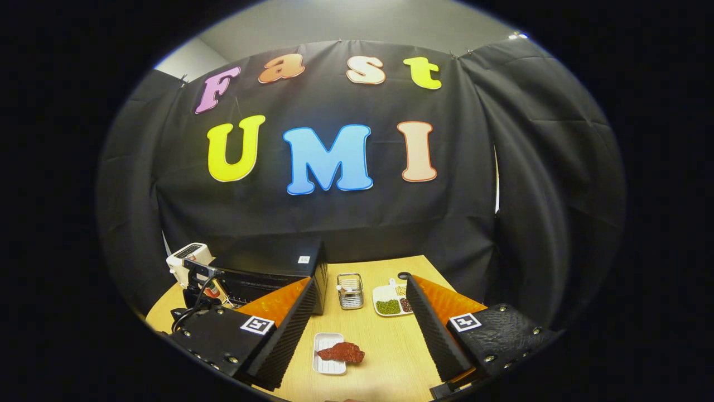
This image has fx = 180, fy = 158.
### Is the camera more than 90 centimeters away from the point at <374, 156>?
no

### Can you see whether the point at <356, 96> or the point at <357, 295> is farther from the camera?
point at <356, 96>

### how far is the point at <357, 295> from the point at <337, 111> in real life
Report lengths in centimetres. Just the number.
75.4

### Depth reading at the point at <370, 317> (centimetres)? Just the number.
40.4

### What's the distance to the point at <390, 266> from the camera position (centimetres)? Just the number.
67.3

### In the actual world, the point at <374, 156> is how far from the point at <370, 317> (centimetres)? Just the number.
63.5

